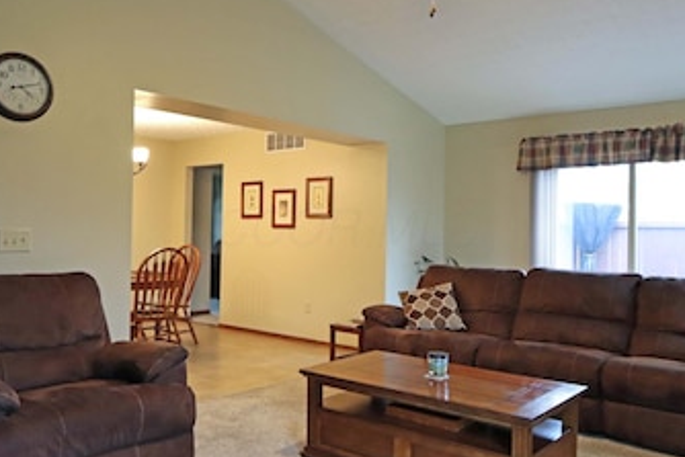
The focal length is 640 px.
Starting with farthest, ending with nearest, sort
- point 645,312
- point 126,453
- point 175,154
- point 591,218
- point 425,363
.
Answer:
point 175,154 > point 591,218 > point 645,312 > point 425,363 > point 126,453

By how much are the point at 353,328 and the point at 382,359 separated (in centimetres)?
144

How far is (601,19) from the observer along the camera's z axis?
170 inches

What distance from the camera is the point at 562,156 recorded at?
5.72m

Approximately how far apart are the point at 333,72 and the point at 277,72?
25.7 inches

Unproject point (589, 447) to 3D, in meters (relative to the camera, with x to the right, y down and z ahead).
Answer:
(1.35, 1.20, 3.49)

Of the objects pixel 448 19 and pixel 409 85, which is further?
pixel 409 85

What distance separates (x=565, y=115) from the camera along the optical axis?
5.81 m

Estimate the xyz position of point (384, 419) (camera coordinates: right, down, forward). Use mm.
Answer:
(201, 912, 3062)

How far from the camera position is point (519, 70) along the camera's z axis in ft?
17.1

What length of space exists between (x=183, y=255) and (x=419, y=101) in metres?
2.69

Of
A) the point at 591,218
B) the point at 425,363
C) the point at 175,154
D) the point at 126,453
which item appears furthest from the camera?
the point at 175,154

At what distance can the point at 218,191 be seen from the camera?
898 centimetres

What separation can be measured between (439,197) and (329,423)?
3.77m

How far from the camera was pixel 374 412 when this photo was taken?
3.17 metres

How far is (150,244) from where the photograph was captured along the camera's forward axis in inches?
331

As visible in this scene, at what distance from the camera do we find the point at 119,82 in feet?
12.5

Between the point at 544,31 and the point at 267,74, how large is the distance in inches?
79.8

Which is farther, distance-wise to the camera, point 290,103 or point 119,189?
point 290,103

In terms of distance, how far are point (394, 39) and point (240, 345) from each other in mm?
3327

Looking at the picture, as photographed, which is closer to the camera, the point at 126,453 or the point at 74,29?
the point at 126,453

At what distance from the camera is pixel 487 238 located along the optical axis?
6.25 meters

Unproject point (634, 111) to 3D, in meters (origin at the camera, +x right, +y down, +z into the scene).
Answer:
(2.49, -1.00, 5.43)
